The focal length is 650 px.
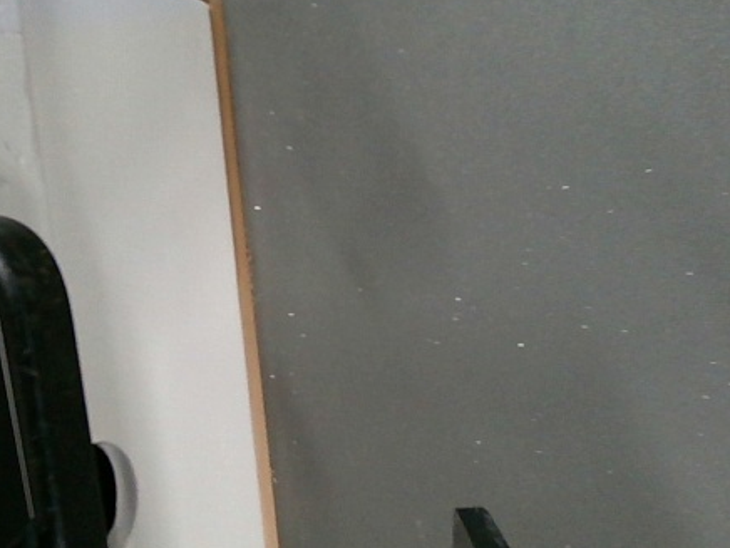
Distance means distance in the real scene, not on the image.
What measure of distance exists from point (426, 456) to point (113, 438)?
0.431ft

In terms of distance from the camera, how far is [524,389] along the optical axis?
9.96 inches

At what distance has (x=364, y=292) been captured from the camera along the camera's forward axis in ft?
0.88

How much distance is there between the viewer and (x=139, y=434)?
204mm

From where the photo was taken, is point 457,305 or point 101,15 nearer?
point 101,15

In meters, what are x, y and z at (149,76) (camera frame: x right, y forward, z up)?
(-0.073, 0.217, 0.067)

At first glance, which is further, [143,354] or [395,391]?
[395,391]

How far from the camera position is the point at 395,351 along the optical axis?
266 mm

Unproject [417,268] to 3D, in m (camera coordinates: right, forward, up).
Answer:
(0.020, 0.258, 0.002)

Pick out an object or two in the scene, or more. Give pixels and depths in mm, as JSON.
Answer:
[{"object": "table", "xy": [571, 200], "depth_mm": 238}]

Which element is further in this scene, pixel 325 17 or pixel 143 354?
pixel 325 17

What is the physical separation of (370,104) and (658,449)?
0.17 meters

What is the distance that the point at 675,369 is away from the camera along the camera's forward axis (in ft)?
0.78

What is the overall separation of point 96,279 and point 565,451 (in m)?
0.18

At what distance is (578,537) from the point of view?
255 millimetres

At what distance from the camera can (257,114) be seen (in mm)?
269

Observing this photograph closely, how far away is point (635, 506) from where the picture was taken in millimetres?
247

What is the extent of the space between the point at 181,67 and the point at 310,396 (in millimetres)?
143
